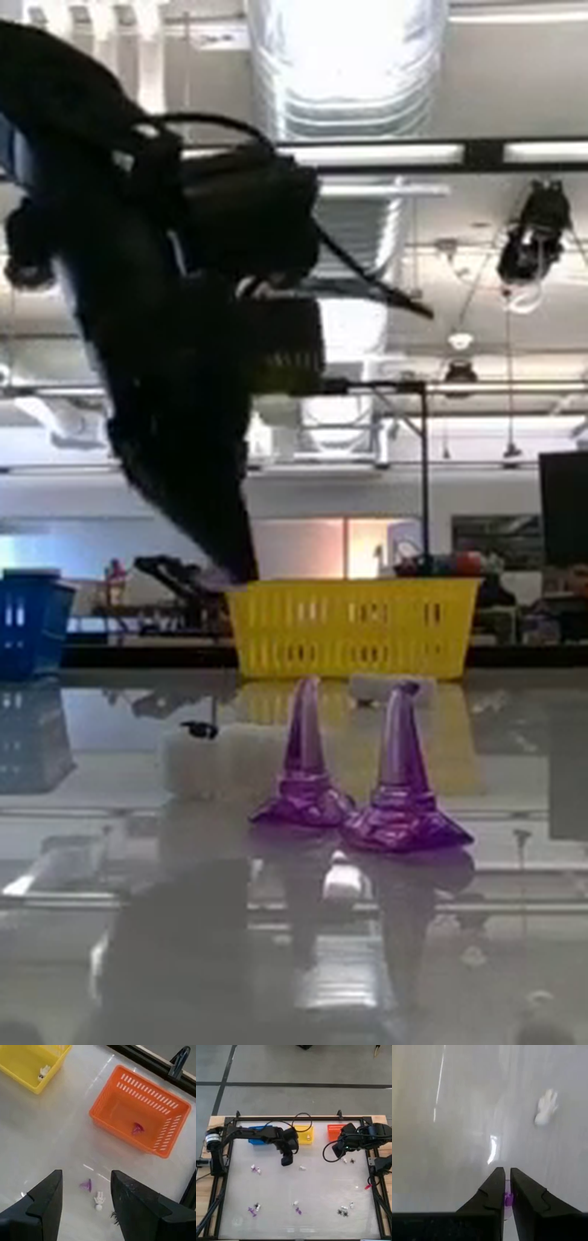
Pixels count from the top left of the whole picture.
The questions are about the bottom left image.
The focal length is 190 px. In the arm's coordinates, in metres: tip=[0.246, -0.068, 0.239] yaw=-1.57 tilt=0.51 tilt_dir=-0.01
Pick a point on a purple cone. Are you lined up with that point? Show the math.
Purple cone: pixel (86, 1184)
Where the gripper would land: (78, 1178)
Gap right in the picture ≈ 0.016 m
Gap up in the picture ≈ -0.012 m
Picture right, in the arm's axes = (cos(yaw), sin(yaw)) = (cos(-1.57), sin(-1.57)) = (0.001, -1.000)
Picture up, in the arm's axes = (-sin(yaw), cos(yaw)) = (1.000, 0.001)
Move = gap right * picture right + gap up * picture up = 0.016 * (0.001, -1.000) + (-0.012) * (1.000, 0.001) = (-0.012, -0.016) m
Goal = tip + move = (0.246, -0.068) + (-0.012, -0.016) = (0.234, -0.084) m
Length of the move = sqrt((-0.012)^2 + (-0.016)^2) = 0.02000 m
Lined up (within 0.02 m)? 0.02000 >= 0.02, so no
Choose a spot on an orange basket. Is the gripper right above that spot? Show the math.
Orange basket: pixel (142, 1110)
Where the gripper would land: (78, 1178)
Gap right in the picture ≈ 0.130 m
Gap up in the picture ≈ 0.136 m
Picture right, in the arm's axes = (cos(yaw), sin(yaw)) = (cos(-1.57), sin(-1.57)) = (0.001, -1.000)
Picture up, in the arm's axes = (-sin(yaw), cos(yaw)) = (1.000, 0.001)
Move = gap right * picture right + gap up * picture up = 0.130 * (0.001, -1.000) + 0.136 * (1.000, 0.001) = (0.136, -0.130) m
Goal = tip + move = (0.246, -0.068) + (0.136, -0.130) = (0.382, -0.198) m
Length of the move = sqrt(0.136^2 + (-0.130)^2) = 0.188 m
Lined up (within 0.02 m)? 0.188 >= 0.02, so no
